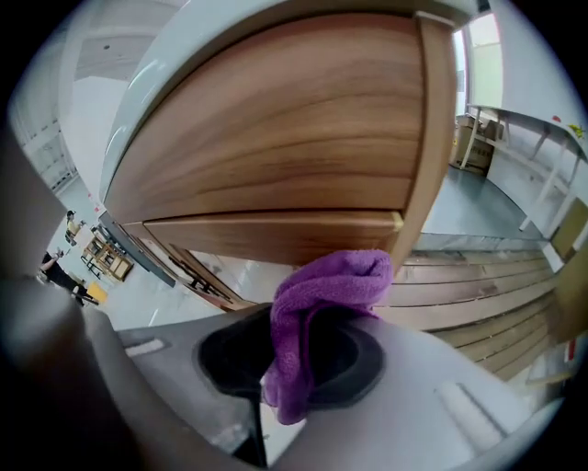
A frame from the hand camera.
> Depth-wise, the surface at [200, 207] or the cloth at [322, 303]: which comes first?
cloth at [322, 303]
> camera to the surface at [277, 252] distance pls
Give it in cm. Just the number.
10.7
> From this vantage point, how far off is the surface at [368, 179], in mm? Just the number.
61
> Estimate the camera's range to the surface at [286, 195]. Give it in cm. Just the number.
8.0
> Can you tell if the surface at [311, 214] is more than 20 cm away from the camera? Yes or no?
no
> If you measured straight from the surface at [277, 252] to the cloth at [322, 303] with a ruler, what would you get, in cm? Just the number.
5.0
